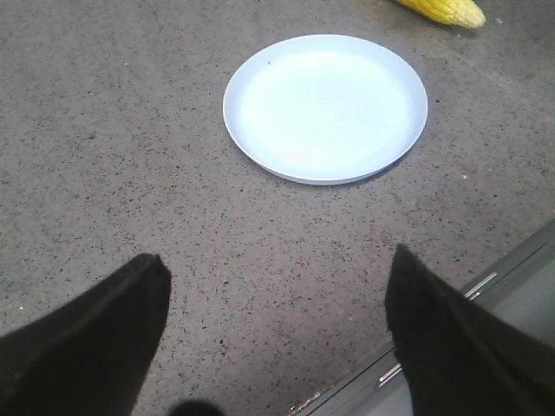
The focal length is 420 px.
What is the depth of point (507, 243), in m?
0.32
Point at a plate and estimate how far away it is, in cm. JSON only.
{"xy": [324, 109], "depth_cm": 40.0}
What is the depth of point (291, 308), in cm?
29.9
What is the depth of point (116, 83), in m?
0.45
